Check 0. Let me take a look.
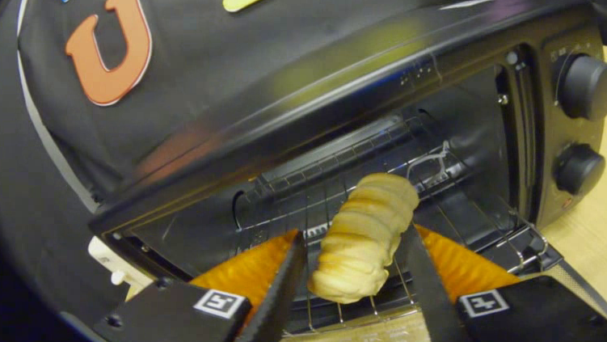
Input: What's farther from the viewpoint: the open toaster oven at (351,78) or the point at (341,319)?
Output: The point at (341,319).
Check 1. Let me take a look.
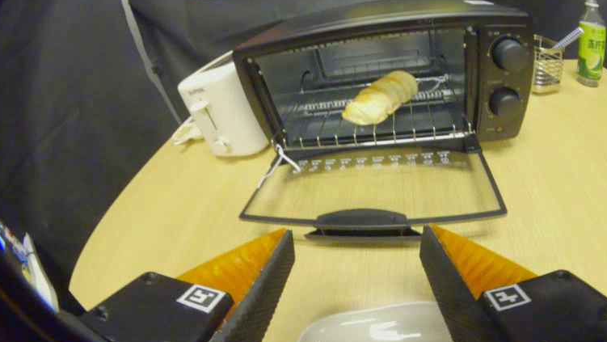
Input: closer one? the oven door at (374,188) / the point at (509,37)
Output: The point at (509,37).
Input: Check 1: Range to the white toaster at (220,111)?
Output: Approximately 0.374 m.
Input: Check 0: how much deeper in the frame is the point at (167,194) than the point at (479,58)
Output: Approximately 0.035 m.
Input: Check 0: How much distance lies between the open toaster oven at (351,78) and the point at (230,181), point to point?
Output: Approximately 0.058 m.
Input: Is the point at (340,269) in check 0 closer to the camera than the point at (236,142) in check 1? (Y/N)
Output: Y.
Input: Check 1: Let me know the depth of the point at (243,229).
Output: Approximately 0.325 m.
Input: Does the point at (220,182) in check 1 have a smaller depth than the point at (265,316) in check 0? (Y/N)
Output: N.
